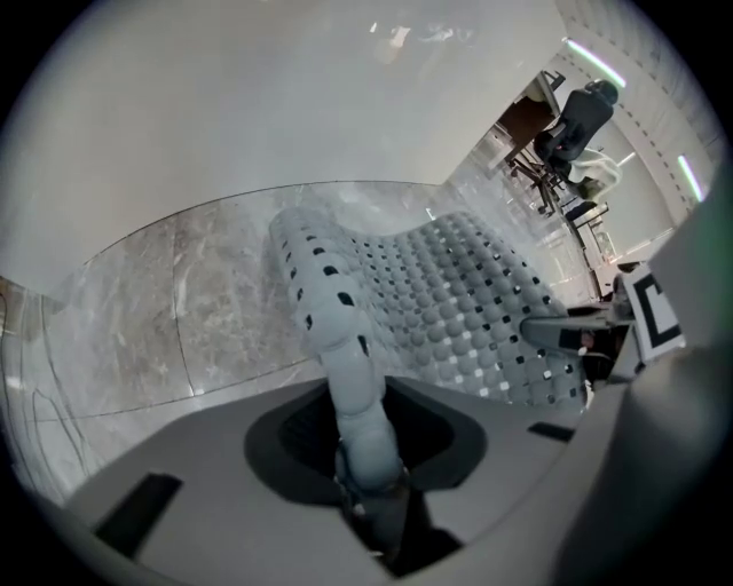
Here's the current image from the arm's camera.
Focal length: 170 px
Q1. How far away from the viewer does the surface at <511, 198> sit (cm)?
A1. 74.3 cm

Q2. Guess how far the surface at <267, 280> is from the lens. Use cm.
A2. 25.3 cm

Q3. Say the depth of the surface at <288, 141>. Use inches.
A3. 8.8 in

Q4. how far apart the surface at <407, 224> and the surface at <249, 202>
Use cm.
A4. 33.9 cm

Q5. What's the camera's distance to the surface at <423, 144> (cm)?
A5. 32.3 cm

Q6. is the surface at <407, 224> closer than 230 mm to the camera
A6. no

